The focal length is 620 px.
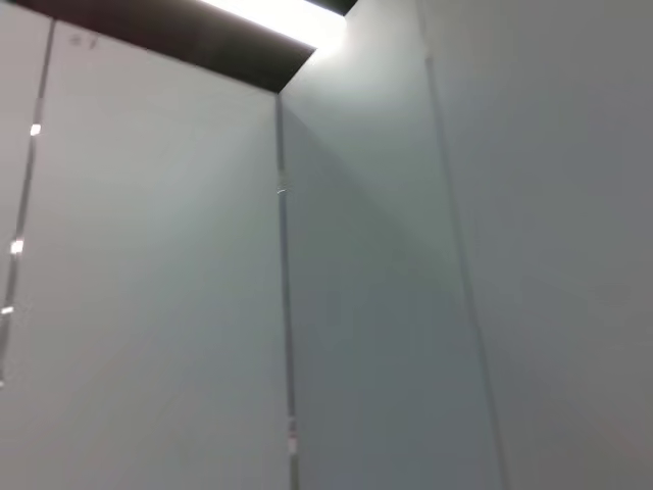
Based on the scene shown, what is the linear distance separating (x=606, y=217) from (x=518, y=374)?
0.543ft

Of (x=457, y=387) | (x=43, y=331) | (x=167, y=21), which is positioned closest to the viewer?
(x=457, y=387)

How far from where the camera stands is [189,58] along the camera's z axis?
2.877 meters

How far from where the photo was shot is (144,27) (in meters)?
2.735

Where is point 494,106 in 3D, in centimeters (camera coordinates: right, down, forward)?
(17.2, -15.0, 66.6)

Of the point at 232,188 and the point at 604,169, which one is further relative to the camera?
the point at 232,188

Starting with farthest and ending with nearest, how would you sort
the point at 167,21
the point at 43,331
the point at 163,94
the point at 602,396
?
1. the point at 167,21
2. the point at 163,94
3. the point at 43,331
4. the point at 602,396

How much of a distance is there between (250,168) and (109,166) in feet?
0.775

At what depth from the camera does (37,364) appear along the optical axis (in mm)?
774

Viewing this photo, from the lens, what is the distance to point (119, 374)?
0.824 meters

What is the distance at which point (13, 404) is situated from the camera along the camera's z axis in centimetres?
74.5

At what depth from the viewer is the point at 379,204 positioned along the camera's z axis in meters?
0.825

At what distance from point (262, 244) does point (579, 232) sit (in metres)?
0.572

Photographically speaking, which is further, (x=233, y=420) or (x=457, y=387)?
(x=233, y=420)

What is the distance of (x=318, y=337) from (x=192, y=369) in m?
0.184

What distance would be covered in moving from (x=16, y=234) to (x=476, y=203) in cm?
58.4

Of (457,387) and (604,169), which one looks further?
(457,387)

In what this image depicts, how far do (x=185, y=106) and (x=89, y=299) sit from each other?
0.371 meters

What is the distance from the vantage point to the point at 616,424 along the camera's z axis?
0.499 meters

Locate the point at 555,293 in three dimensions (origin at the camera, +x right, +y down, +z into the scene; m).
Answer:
(0.202, 0.043, 0.566)

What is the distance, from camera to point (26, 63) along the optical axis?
2.956 ft

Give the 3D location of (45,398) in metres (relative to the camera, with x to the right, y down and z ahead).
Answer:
(-0.354, 0.187, 0.766)

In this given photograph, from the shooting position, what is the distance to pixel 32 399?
758 millimetres
